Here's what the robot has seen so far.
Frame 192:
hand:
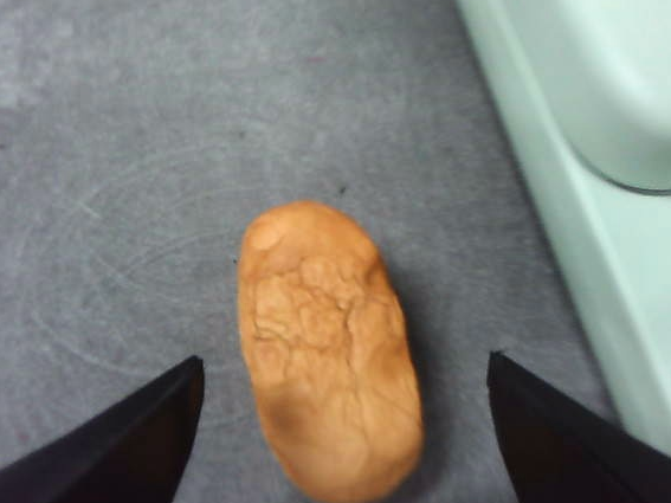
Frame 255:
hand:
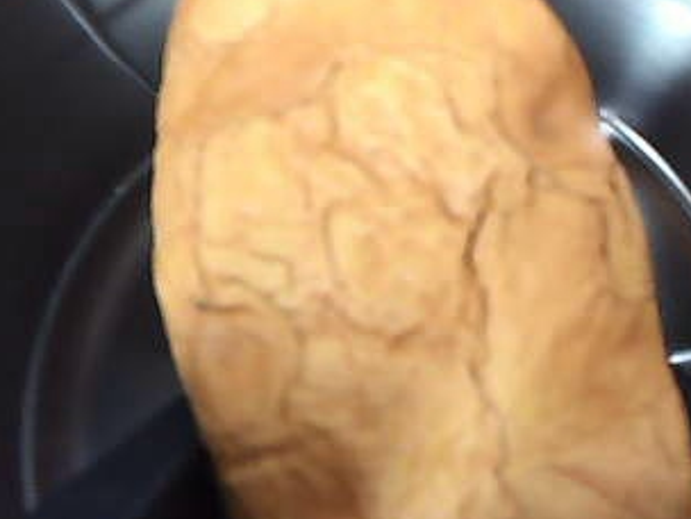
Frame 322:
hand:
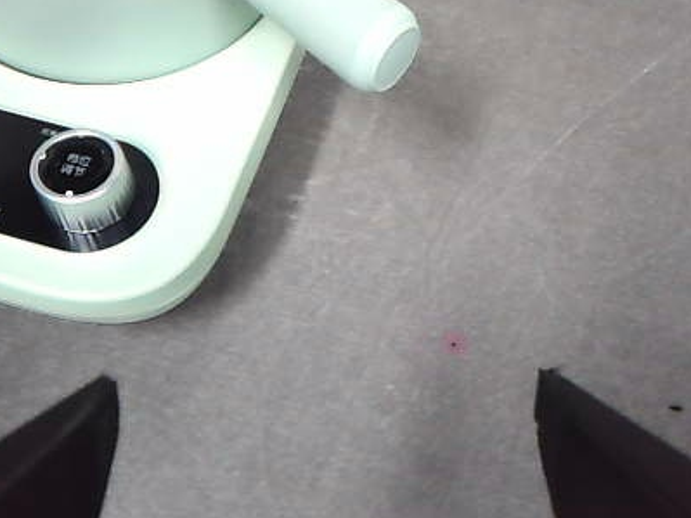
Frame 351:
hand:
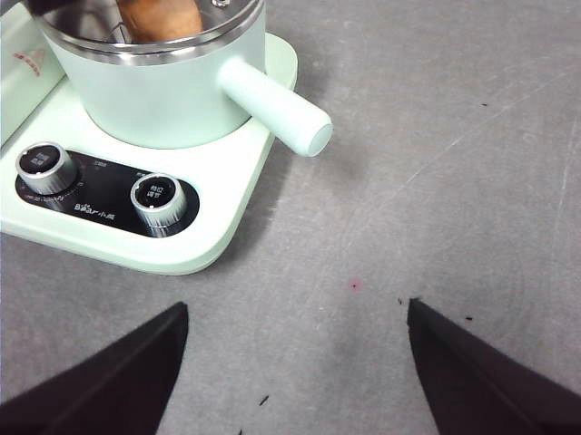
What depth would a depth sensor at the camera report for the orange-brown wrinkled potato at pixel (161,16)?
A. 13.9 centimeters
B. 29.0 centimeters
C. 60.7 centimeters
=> B
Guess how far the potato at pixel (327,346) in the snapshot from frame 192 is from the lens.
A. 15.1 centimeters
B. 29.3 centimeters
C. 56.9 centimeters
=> A
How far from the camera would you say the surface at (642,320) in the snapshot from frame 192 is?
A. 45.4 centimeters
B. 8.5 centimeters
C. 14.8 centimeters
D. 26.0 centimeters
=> C
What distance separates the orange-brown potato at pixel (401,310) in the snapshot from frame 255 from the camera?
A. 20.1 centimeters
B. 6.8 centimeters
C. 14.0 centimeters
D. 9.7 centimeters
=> D
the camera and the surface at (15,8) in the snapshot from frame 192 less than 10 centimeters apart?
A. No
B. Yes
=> A
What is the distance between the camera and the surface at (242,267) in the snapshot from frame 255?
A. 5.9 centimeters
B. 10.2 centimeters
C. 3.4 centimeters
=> B
